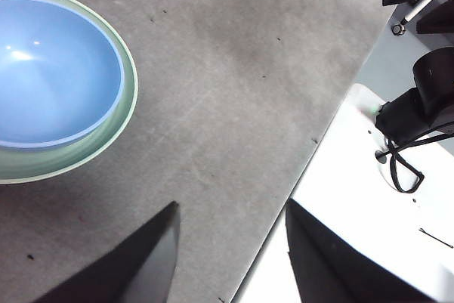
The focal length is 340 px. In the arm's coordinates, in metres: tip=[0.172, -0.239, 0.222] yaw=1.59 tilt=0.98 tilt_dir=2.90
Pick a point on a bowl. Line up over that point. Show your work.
Bowl: at (47, 71)
Going straight down, the gripper lands at: (148, 291)
Gap right in the image ≈ -0.118 m
Gap up in the image ≈ 0.175 m
Image right, in the arm's axes = (cos(yaw), sin(yaw)) = (cos(1.59), sin(1.59)) = (-0.019, 1.000)
Image up, in the arm's axes = (-sin(yaw), cos(yaw)) = (-1.000, -0.019)
Move = gap right × image right + gap up × image up = -0.118 × (-0.019, 1.000) + 0.175 × (-1.000, -0.019) = (-0.173, -0.121) m
New position = tip + move = (0.172, -0.239) + (-0.173, -0.121) = (-0.001, -0.360) m
Length of the move = √((-0.173)² + (-0.121)²) = 0.211 m
Lined up to begin with (within 0.02 m)? 0.211 ≥ 0.02, so no
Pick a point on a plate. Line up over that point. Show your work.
Plate: at (126, 108)
Going straight down, the gripper lands at: (148, 291)
Gap right in the image ≈ -0.044 m
Gap up in the image ≈ 0.138 m
Image right, in the arm's axes = (cos(yaw), sin(yaw)) = (cos(1.59), sin(1.59)) = (-0.019, 1.000)
Image up, in the arm's axes = (-sin(yaw), cos(yaw)) = (-1.000, -0.019)
Move = gap right × image right + gap up × image up = -0.044 × (-0.019, 1.000) + 0.138 × (-1.000, -0.019) = (-0.137, -0.047) m
New position = tip + move = (0.172, -0.239) + (-0.137, -0.047) = (0.035, -0.286) m
Length of the move = √((-0.137)² + (-0.047)²) = 0.145 m
Lined up to begin with (within 0.02 m)? 0.145 ≥ 0.02, so no
